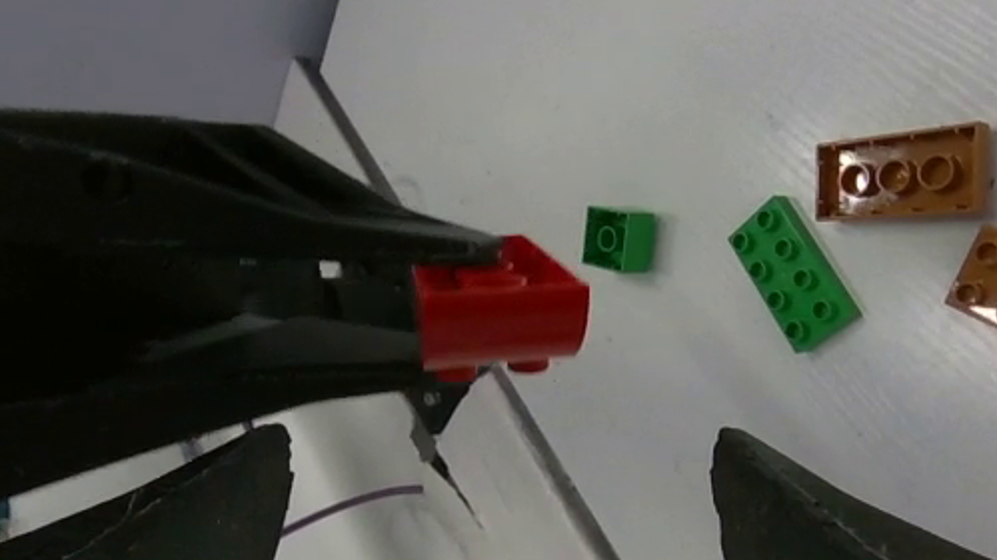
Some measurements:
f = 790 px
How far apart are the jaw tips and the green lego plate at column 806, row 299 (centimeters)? 22.9
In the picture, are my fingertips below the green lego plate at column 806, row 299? yes
